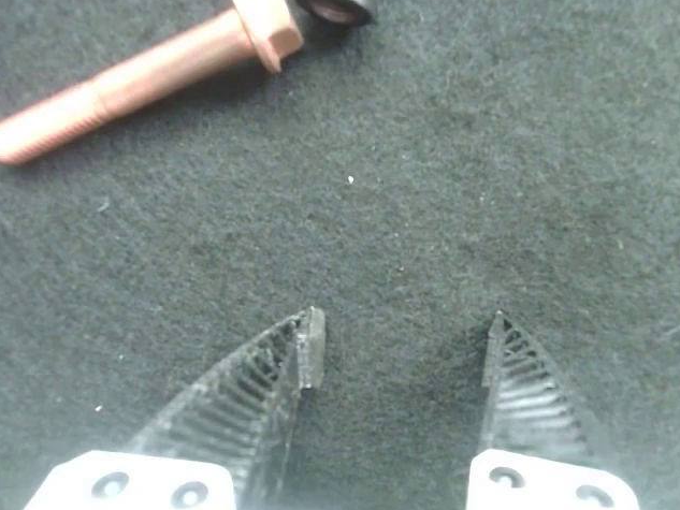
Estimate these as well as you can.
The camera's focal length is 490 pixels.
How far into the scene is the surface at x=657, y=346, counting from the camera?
Approximately 125 millimetres.
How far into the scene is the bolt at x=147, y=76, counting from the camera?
Approximately 112 millimetres.
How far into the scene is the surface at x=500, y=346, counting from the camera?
Approximately 107 millimetres.
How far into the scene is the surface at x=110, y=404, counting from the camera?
Approximately 131 millimetres.
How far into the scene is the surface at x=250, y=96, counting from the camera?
Approximately 122 millimetres.
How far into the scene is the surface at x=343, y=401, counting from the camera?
Approximately 122 millimetres.
